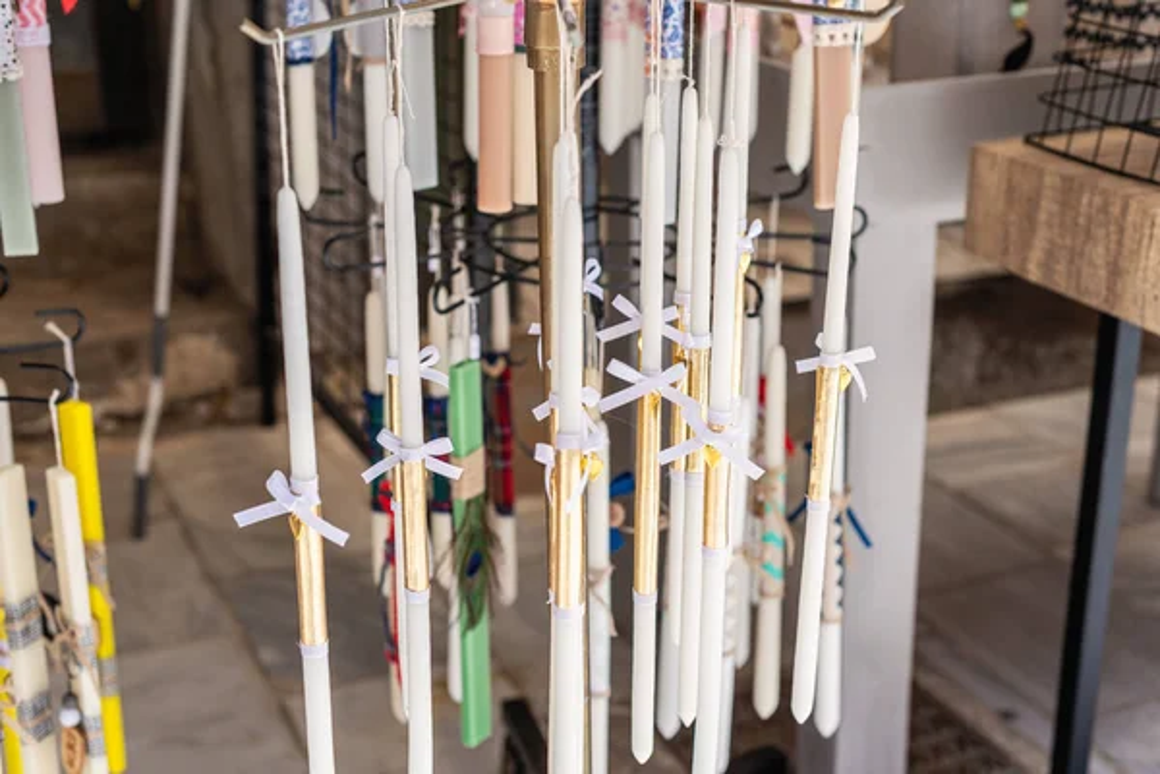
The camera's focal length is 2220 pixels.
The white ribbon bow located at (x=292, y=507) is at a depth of 1.3 meters.
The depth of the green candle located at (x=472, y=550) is 1.9 meters.
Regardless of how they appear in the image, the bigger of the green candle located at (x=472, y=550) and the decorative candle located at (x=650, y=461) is the decorative candle.
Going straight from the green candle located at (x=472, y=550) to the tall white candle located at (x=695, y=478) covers 0.6 meters.
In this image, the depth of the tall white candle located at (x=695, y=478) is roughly 1.4 meters.
